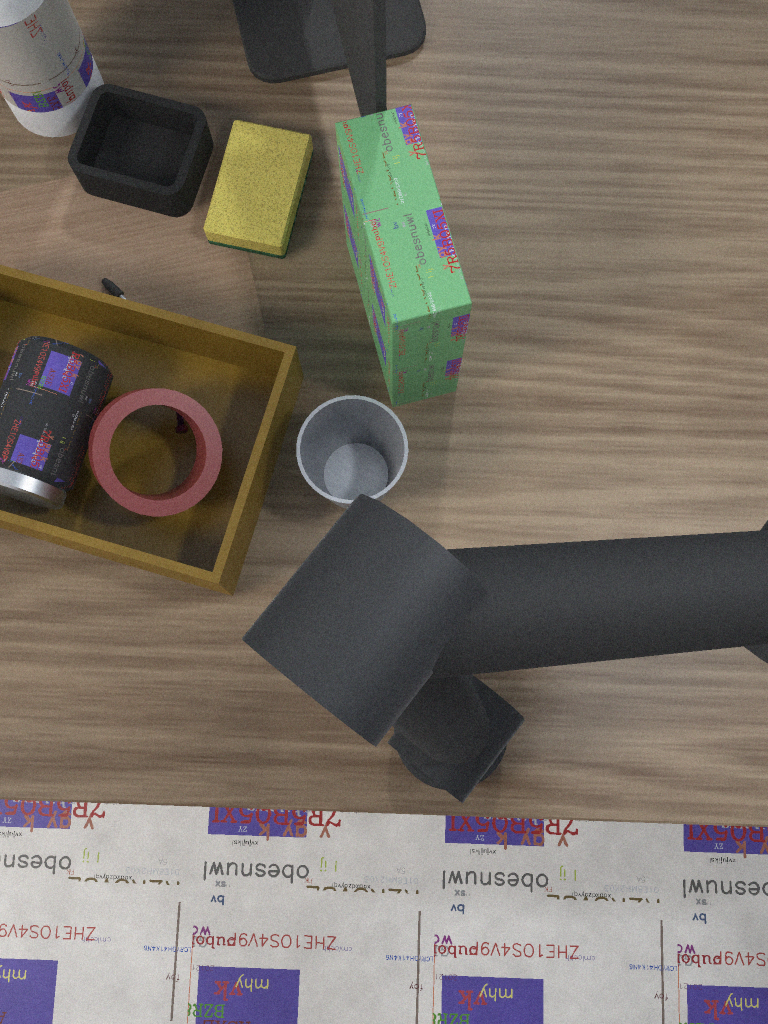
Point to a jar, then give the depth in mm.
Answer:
[48, 418], 837 mm

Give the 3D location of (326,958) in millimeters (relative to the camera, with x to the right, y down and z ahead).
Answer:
(-78, 609, 1448)

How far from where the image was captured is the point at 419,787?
85.5 cm

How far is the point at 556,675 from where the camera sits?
0.872 m

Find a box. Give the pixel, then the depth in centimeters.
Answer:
(402,254), 74.0 centimeters

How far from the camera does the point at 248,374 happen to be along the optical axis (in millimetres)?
923

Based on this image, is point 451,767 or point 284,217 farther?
point 284,217

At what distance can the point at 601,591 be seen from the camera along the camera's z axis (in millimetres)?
433

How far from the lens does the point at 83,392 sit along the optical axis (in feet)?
2.801

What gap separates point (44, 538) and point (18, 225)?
29.6 cm

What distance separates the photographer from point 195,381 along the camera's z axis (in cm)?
92.2

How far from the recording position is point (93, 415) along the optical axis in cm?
86.9

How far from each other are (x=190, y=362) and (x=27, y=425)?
0.518 ft

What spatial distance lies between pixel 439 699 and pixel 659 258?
585mm

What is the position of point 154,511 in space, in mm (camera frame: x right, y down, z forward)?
(-183, 0, 845)

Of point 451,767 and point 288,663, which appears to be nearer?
point 288,663

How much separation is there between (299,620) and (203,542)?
0.511m

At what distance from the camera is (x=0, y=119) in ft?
3.212

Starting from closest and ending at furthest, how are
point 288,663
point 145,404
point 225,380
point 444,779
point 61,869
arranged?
point 288,663, point 444,779, point 145,404, point 225,380, point 61,869
